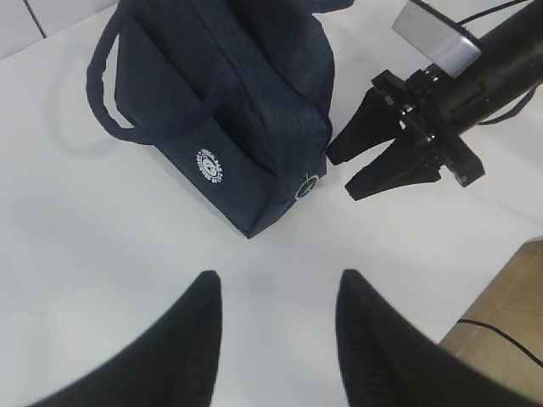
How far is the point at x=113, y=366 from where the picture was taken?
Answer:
Depth: 7.3cm.
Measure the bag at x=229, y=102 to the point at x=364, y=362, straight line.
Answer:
Straight line: 22.2cm.
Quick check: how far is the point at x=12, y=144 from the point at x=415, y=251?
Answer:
approx 44.4cm
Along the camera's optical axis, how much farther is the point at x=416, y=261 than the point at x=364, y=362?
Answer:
Looks like 33.5cm.
